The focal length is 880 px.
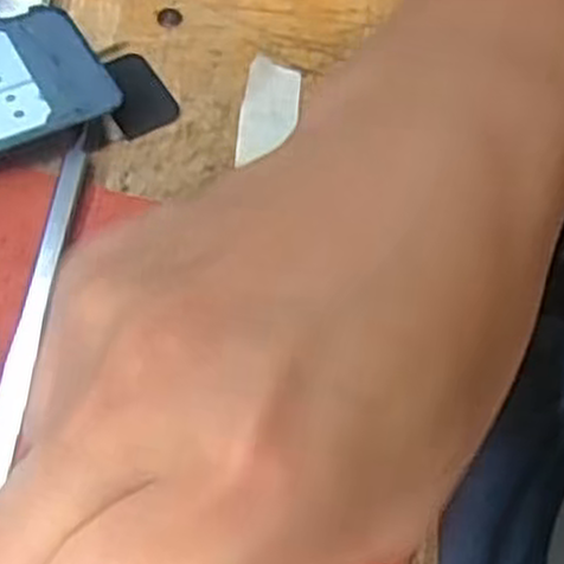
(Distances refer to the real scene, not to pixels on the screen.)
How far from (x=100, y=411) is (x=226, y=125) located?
23.1 centimetres

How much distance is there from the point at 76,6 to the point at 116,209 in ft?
0.366

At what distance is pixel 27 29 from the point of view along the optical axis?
0.344 meters

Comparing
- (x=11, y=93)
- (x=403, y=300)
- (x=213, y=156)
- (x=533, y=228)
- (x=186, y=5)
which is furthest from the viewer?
(x=186, y=5)

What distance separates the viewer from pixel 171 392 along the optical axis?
140 mm

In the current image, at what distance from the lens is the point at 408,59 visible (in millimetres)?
197

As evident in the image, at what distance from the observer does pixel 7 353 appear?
0.960 feet

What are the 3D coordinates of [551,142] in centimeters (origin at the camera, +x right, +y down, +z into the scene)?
(5.4, -2.8, 18.7)

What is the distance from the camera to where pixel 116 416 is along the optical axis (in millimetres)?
142

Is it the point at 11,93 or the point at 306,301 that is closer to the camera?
the point at 306,301

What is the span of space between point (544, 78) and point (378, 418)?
8.8cm

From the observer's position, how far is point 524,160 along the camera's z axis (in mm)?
183

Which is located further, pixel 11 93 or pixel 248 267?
pixel 11 93

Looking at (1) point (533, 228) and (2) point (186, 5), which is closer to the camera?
(1) point (533, 228)

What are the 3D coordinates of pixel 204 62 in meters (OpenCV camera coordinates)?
(-0.033, -0.092, 0.374)

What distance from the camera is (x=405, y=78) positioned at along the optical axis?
193 millimetres

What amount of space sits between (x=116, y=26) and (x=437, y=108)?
0.230 metres

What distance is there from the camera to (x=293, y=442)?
0.136 meters

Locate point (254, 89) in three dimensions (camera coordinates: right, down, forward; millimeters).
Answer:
(-12, -78, 365)

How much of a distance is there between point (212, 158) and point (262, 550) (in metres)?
0.237

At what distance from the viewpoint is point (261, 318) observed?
0.149 meters

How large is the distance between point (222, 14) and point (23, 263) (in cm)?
15.0

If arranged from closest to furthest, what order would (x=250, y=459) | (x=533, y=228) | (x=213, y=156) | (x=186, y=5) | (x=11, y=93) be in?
(x=250, y=459) → (x=533, y=228) → (x=11, y=93) → (x=213, y=156) → (x=186, y=5)
